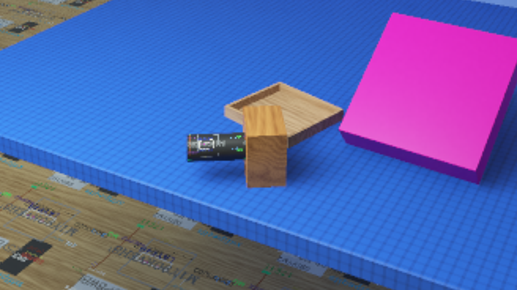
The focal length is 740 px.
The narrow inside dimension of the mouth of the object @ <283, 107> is 100 mm.
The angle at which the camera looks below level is 31 deg.
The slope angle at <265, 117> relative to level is 0 deg.
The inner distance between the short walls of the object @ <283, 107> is 112 mm.
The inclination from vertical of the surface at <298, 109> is 89 deg.
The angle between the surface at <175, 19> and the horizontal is 0 deg.
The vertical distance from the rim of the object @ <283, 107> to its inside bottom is 12 mm.
